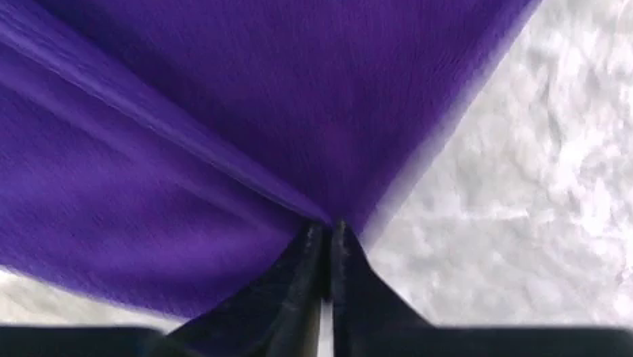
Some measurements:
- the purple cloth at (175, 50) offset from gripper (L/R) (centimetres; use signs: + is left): 3.7
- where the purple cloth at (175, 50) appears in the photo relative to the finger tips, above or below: above
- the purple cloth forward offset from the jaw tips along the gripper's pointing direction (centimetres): 2.4
